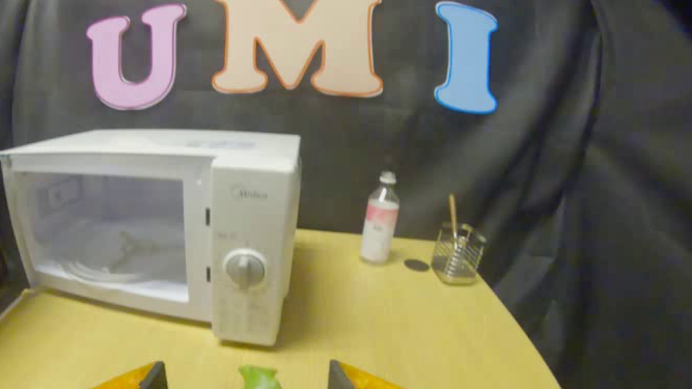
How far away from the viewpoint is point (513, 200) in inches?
32.93

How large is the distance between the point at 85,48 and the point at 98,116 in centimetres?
23.8

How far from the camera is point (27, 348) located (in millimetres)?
226

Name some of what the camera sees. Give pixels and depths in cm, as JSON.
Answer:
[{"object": "bottle", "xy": [380, 218], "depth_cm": 66.1}, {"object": "wooden table", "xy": [386, 327], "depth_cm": 46.9}, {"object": "stick", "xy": [453, 215], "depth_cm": 68.6}, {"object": "white microwave", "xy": [168, 228], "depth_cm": 54.6}]

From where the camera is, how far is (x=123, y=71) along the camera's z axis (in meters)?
0.645

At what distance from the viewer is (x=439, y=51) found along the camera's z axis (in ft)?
2.301

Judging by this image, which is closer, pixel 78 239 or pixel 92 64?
pixel 78 239

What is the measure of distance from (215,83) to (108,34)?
35.9cm

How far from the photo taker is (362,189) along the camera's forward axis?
0.791 meters

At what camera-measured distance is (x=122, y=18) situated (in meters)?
0.599

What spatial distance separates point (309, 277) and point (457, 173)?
466mm

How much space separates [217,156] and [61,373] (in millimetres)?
349

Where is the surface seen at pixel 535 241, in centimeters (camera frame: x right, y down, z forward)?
(58.5, 13.1, 87.6)

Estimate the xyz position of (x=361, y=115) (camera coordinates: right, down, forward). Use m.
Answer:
(0.042, -0.201, 0.738)

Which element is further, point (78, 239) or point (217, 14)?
point (217, 14)

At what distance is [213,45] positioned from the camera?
65.5 cm

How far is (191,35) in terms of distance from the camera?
64.0 cm

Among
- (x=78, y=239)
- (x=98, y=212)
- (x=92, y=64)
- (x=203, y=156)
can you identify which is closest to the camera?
(x=203, y=156)
